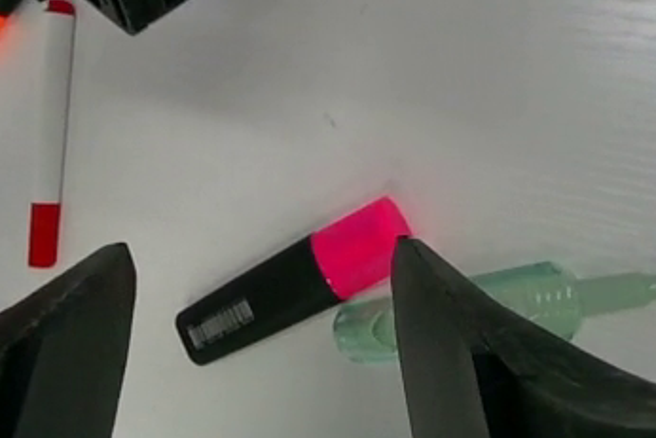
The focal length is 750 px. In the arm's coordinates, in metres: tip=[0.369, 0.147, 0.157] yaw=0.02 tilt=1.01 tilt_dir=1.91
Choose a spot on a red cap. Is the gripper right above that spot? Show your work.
Red cap: pixel (353, 249)
Going straight down, the gripper lands at: (439, 235)
Error right in the picture: about -0.026 m
Error up in the picture: about -0.004 m
Picture right, in the arm's axes = (cos(yaw), sin(yaw)) = (cos(0.02), sin(0.02)) = (1.000, 0.020)
Picture up, in the arm's axes = (-sin(yaw), cos(yaw)) = (-0.020, 1.000)
Move = error right * picture right + error up * picture up = -0.026 * (1.000, 0.020) + (-0.004) * (-0.020, 1.000) = (-0.026, -0.005) m
Target = tip + move = (0.369, 0.147) + (-0.026, -0.005) = (0.343, 0.142) m
Length of the move = sqrt((-0.026)^2 + (-0.005)^2) = 0.026 m
Lined up (within 0.02 m)? 0.026 >= 0.02, so no
